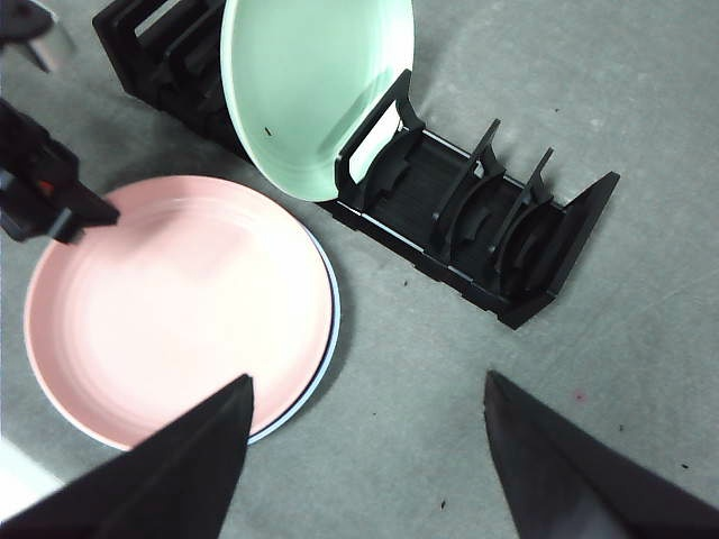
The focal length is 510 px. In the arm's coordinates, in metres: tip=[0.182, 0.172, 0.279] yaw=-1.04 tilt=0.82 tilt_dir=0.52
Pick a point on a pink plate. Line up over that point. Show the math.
Pink plate: pixel (206, 291)
Where the gripper would land: (358, 471)
Offset right in the picture ≈ -0.120 m
Offset up in the picture ≈ 0.126 m
Picture right, in the arm's axes = (cos(yaw), sin(yaw)) = (cos(-1.04), sin(-1.04)) = (0.506, -0.862)
Picture up, in the arm's axes = (-sin(yaw), cos(yaw)) = (0.862, 0.506)
Move = offset right × picture right + offset up × picture up = -0.120 × (0.506, -0.862) + 0.126 × (0.862, 0.506) = (0.048, 0.167) m
New position = tip + move = (0.182, 0.172) + (0.048, 0.167) = (0.230, 0.339) m
Length of the move = √(0.048² + 0.167²) = 0.174 m
Lined up already (within 0.02 m)? 0.174 ≥ 0.02, so no
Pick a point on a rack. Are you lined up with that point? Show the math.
Rack: pixel (498, 240)
Where the gripper would land: (358, 471)
Offset right in the picture ≈ 0.092 m
Offset up in the picture ≈ 0.142 m
Picture right, in the arm's axes = (cos(yaw), sin(yaw)) = (cos(-1.04), sin(-1.04)) = (0.506, -0.862)
Picture up, in the arm's axes = (-sin(yaw), cos(yaw)) = (0.862, 0.506)
Move = offset right × picture right + offset up × picture up = 0.092 × (0.506, -0.862) + 0.142 × (0.862, 0.506) = (0.169, -0.007) m
New position = tip + move = (0.182, 0.172) + (0.169, -0.007) = (0.351, 0.165) m
Length of the move = √(0.169² + (-0.007)²) = 0.169 m
Lined up (within 0.02 m)? 0.169 ≥ 0.02, so no
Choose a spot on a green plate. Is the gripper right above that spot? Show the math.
Green plate: pixel (308, 64)
Where the gripper would land: (358, 471)
Offset right in the picture ≈ -0.044 m
Offset up in the picture ≈ 0.273 m
Picture right, in the arm's axes = (cos(yaw), sin(yaw)) = (cos(-1.04), sin(-1.04)) = (0.506, -0.862)
Picture up, in the arm's axes = (-sin(yaw), cos(yaw)) = (0.862, 0.506)
Move = offset right × picture right + offset up × picture up = -0.044 × (0.506, -0.862) + 0.273 × (0.862, 0.506) = (0.213, 0.176) m
New position = tip + move = (0.182, 0.172) + (0.213, 0.176) = (0.395, 0.348) m
Length of the move = √(0.213² + 0.176²) = 0.276 m
Lined up (within 0.02 m)? 0.276 ≥ 0.02, so no
